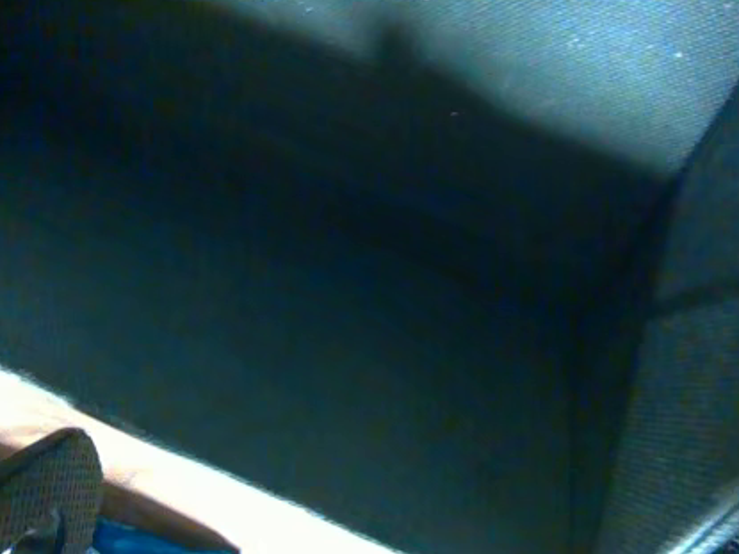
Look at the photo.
- Give the depth of pixel column 547, row 517 relative to the camera. (Unit: metres)
- Approx. 0.101 m.
- Camera-to-pixel column 98, row 528 range? (Unit: metres)
- Approx. 0.284 m.
- Pixel column 729, row 59 and pixel column 267, row 20: which is further from the camera?
- Pixel column 267, row 20.
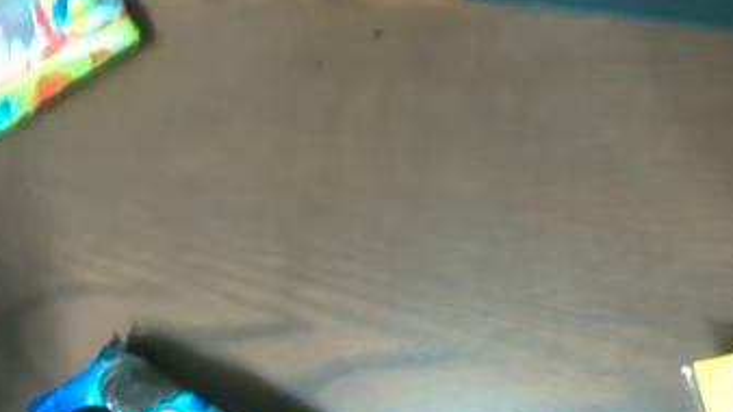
- Give the depth of pixel column 688, row 27 relative to the camera. (Unit: metres)
- Approx. 0.318 m.
- Camera-to-pixel column 404, row 76 range? (Unit: metres)
- Approx. 0.378 m.
- Pixel column 317, row 31 and pixel column 627, row 189: which is further from the camera?
- Pixel column 317, row 31.
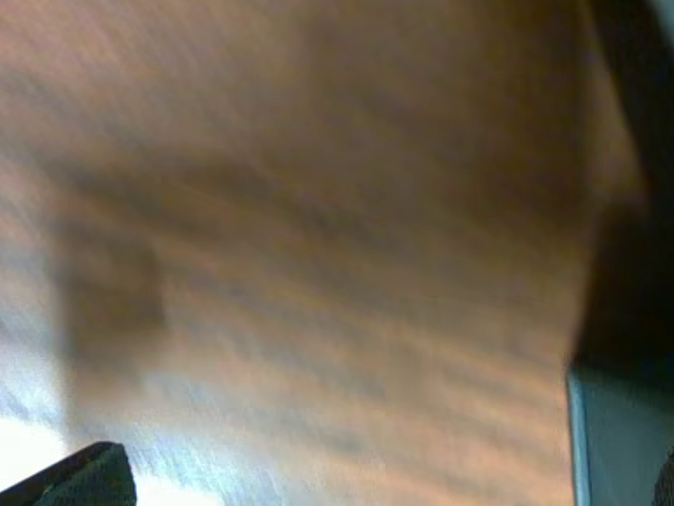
- Give the depth of pixel column 137, row 77 relative to the camera. (Unit: metres)
- Approx. 0.125 m.
- Camera-to-pixel column 126, row 90 range? (Unit: metres)
- Approx. 0.124 m.
